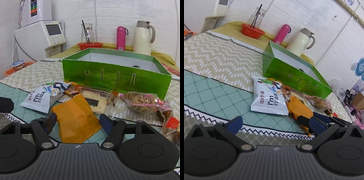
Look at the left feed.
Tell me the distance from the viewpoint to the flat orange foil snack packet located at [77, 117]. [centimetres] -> It's about 14.7 cm away.
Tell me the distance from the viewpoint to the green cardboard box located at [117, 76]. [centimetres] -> It's about 22.1 cm away.
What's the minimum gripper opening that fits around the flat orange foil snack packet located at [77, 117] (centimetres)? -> About 5.6 cm.
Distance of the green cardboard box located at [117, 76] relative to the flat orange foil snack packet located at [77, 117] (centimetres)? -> It's about 13.3 cm.
